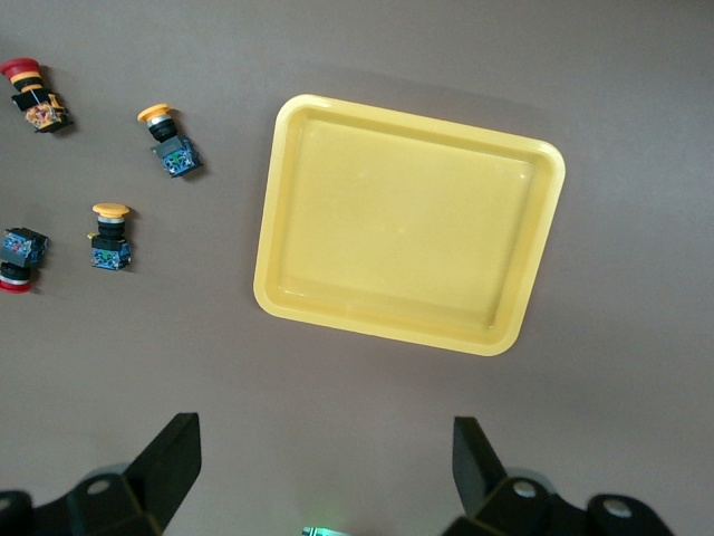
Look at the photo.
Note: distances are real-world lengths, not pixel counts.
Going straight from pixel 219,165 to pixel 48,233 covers 9.8 inches.
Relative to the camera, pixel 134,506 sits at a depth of 4.1 inches.
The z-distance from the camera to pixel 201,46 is 19.6 inches.
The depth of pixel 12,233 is 21.1 inches.
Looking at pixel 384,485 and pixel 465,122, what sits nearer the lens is pixel 465,122.
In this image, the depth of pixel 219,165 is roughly 20.8 inches.
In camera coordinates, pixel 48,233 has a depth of 22.0 inches.
